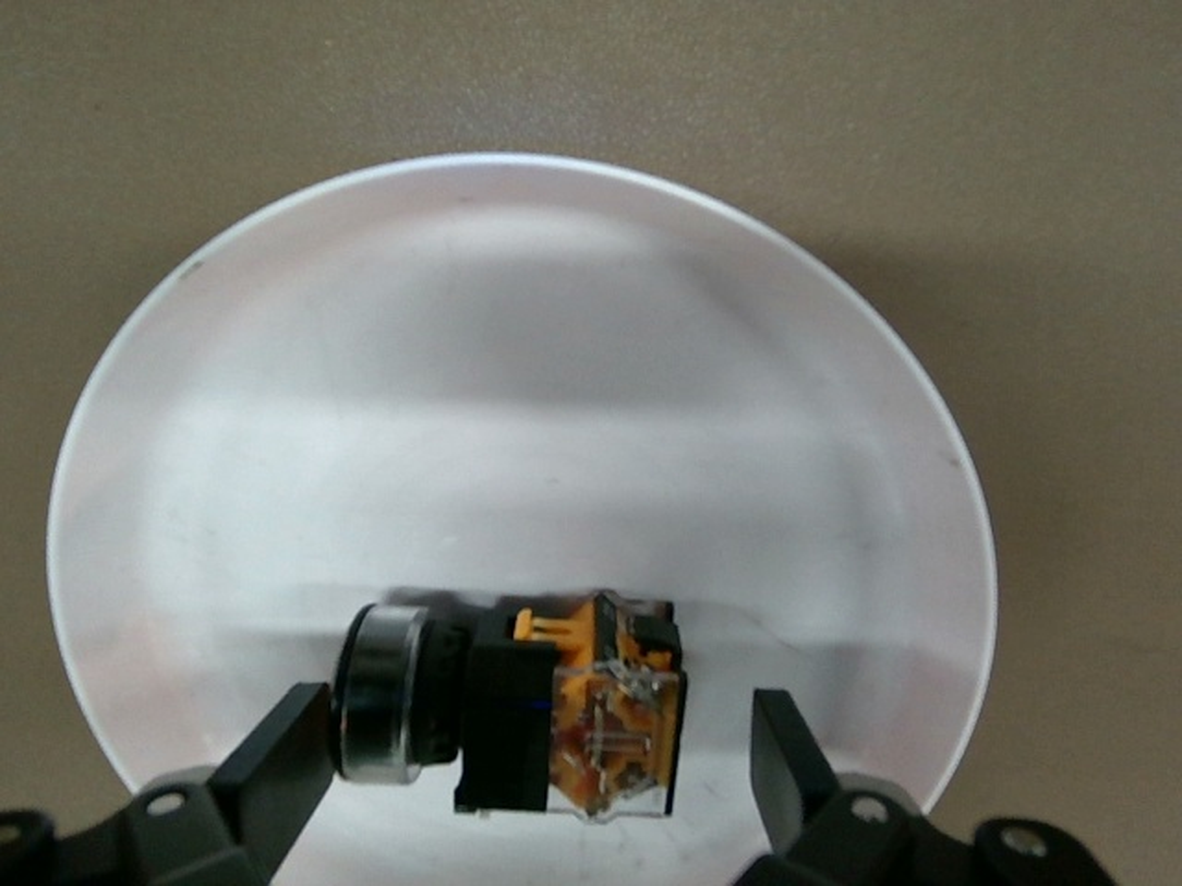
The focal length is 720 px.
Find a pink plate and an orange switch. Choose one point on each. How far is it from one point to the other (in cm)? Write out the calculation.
Pink plate: at (519, 353), depth ≈ 14.1 cm
Orange switch: at (519, 702), depth ≈ 13.5 cm
Offset across the image ≈ 6.7 cm
Depth offset = 14.1 - 13.5 = 0.6 cm
Total distance = sqrt(offset across the image^2 + depth offset^2) = sqrt(6.7^2 + 0.6^2) = 6.7 cm
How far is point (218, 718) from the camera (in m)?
0.164
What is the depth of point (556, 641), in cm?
13.9
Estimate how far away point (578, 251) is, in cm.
13.2
